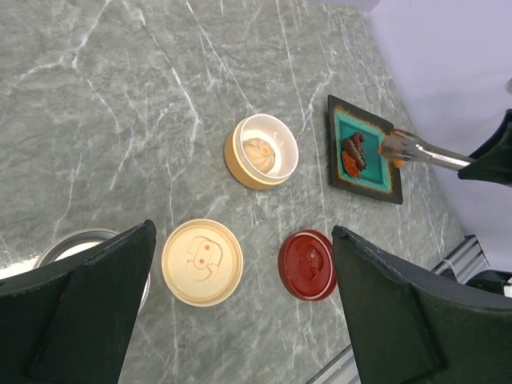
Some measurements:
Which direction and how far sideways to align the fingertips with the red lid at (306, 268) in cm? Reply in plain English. My estimate is 9.0 centimetres right.
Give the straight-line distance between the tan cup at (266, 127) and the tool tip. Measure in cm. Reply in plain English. The fingertips are 39.1 centimetres from the tan cup at (266, 127).
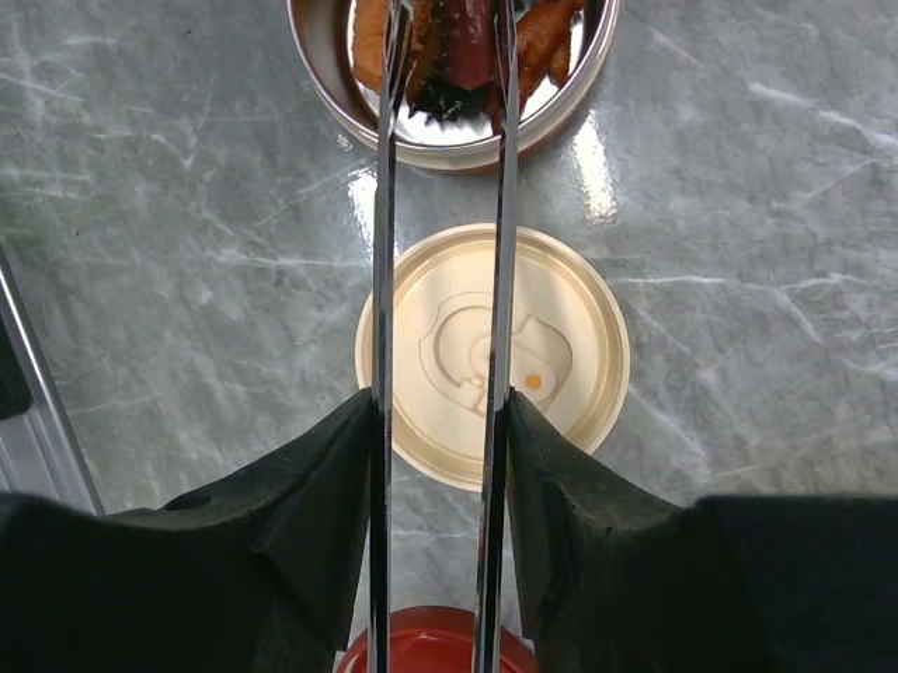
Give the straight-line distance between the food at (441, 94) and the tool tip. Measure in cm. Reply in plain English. The fingertips are 12.2 centimetres from the food at (441, 94).
